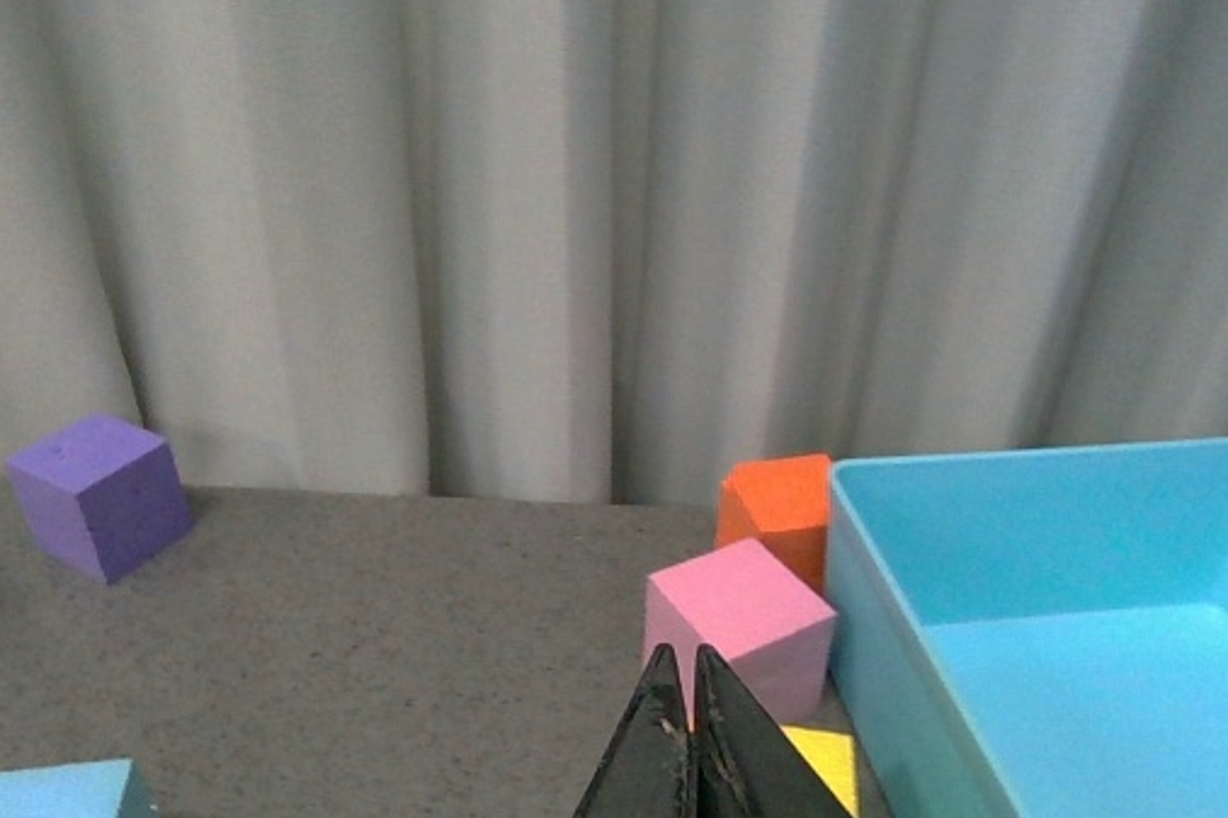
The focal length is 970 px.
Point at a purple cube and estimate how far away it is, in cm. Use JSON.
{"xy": [98, 489], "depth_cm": 48.9}
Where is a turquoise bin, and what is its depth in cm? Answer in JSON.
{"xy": [1095, 649], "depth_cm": 47.3}
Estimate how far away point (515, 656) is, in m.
0.470
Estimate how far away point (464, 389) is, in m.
0.581
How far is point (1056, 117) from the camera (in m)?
0.461
